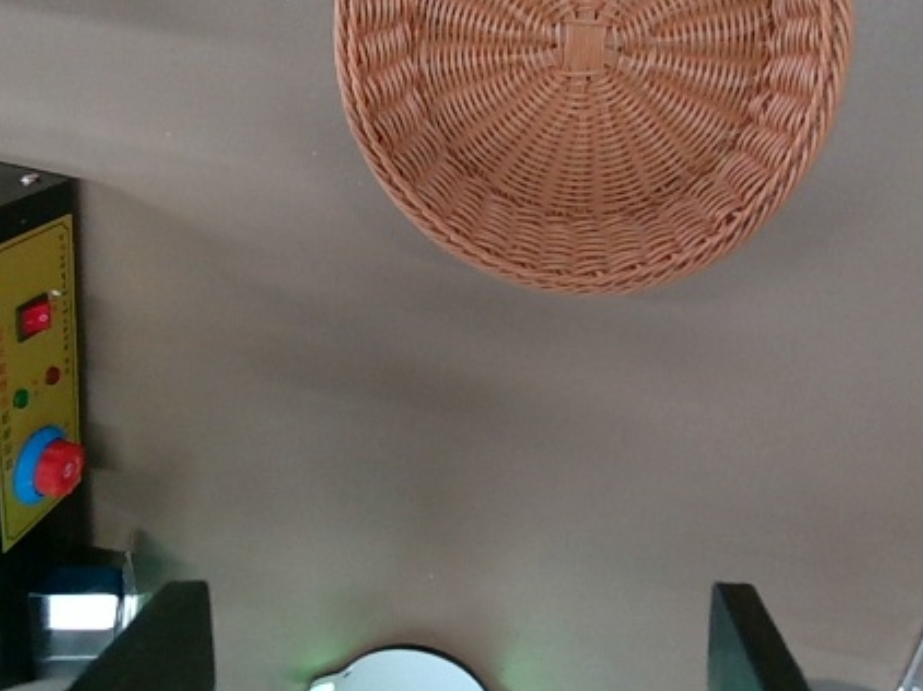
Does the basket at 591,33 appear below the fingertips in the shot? no
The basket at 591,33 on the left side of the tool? no
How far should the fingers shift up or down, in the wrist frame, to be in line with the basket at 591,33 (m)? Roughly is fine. up: 0.17 m
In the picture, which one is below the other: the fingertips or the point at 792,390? the fingertips
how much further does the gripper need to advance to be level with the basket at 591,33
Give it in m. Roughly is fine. 0.39 m
